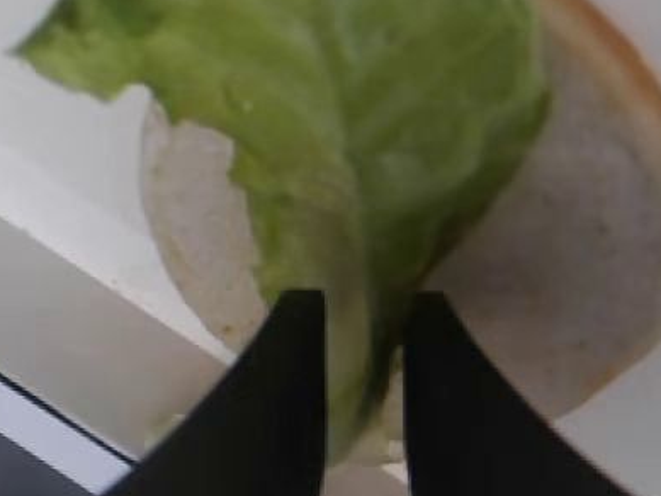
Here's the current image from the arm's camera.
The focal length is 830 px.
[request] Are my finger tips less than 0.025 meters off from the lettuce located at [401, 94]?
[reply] no
